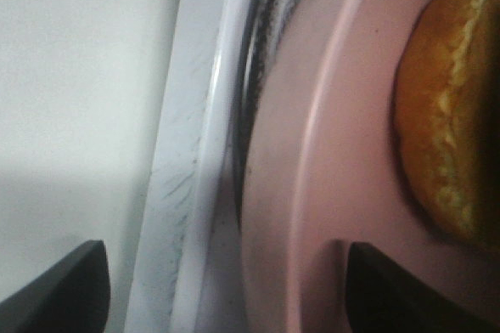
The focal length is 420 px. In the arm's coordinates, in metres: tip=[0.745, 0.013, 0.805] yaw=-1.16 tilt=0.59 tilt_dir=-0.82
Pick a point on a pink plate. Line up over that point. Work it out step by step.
Pink plate: at (327, 188)
Going straight down, the gripper lands at: (222, 267)
Offset right in the image ≈ 0.030 m
Offset up in the image ≈ 0.022 m
Image right, in the arm's axes = (cos(yaw), sin(yaw)) = (cos(-1.16), sin(-1.16)) = (0.399, -0.917)
Image up, in the arm's axes = (-sin(yaw), cos(yaw)) = (0.917, 0.399)
Move = offset right * image right + offset up * image up = 0.030 * (0.399, -0.917) + 0.022 * (0.917, 0.399) = (0.032, -0.019) m
Target = tip + move = (0.745, 0.013) + (0.032, -0.019) = (0.777, -0.006) m
Length of the move = sqrt(0.032^2 + (-0.019)^2) = 0.037 m
Lined up already (within 0.02 m)? 0.037 >= 0.02, so no
